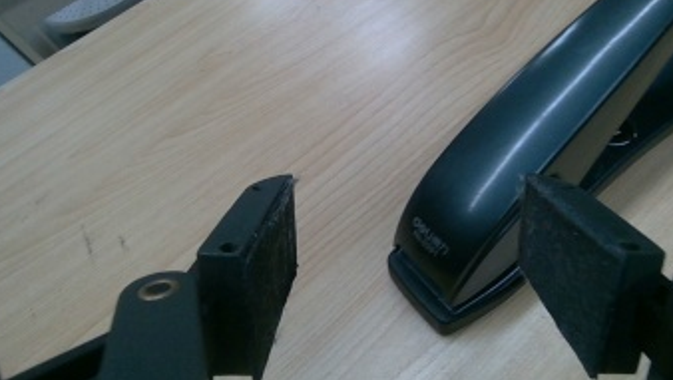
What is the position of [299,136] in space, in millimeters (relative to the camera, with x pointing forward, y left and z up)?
(299, 25, 37)

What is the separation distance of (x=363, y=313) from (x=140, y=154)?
0.219 m

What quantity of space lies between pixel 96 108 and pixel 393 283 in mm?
315

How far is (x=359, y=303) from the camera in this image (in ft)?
0.720

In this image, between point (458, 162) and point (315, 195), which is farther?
point (315, 195)

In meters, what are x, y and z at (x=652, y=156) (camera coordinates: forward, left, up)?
(0.216, -0.167, 0.018)

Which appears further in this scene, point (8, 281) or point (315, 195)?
point (8, 281)

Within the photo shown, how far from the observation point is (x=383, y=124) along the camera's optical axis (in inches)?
11.17

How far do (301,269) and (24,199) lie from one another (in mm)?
243

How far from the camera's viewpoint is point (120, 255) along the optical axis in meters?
0.284

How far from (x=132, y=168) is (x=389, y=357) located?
23.7 cm

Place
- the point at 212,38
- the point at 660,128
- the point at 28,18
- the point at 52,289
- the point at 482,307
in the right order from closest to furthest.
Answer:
the point at 482,307 < the point at 660,128 < the point at 52,289 < the point at 212,38 < the point at 28,18

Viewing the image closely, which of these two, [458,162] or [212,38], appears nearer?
[458,162]

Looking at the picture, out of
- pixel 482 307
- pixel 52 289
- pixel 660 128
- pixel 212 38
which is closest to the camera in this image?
pixel 482 307

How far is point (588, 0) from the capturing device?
29.3 centimetres

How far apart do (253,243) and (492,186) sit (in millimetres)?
111

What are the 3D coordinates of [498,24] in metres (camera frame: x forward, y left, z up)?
(0.306, -0.119, 0.121)

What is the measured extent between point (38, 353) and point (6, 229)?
0.117 meters

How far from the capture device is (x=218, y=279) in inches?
2.89

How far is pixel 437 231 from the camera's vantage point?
17.0cm

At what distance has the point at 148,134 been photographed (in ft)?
1.137

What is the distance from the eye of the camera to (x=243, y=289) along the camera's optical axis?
7.3 centimetres

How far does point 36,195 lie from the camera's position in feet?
1.120
